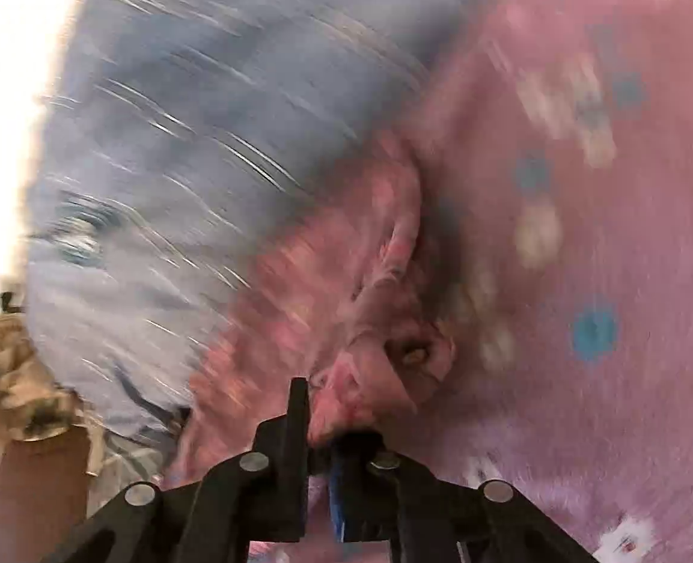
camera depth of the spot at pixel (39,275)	48 cm
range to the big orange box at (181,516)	not found
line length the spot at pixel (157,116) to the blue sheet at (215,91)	7 cm
